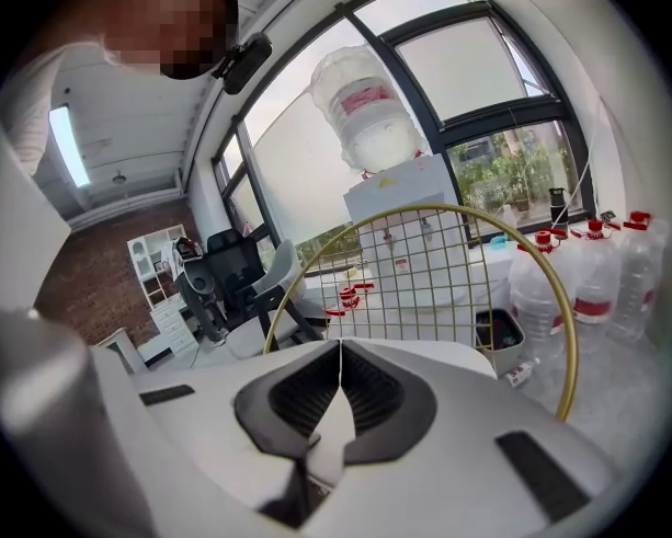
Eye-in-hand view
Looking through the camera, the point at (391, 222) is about 0.415 meters away.
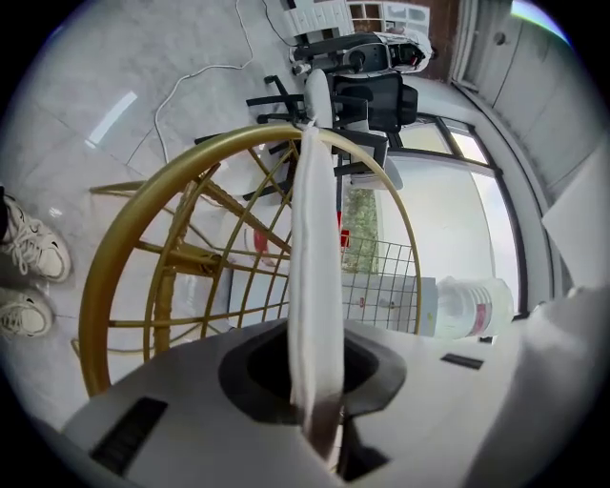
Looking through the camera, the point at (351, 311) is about 0.414 meters away.
